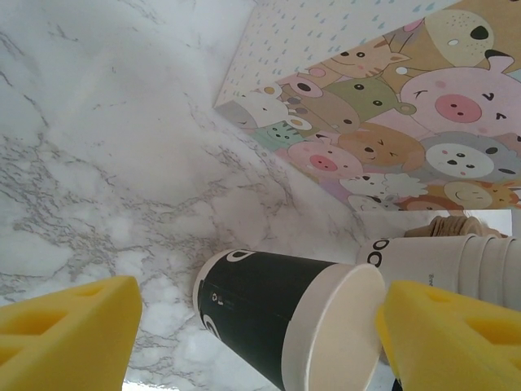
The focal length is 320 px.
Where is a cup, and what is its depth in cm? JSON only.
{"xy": [295, 315], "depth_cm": 15.4}
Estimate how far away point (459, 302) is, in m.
0.074
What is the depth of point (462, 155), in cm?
20.7
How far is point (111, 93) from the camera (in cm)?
20.6
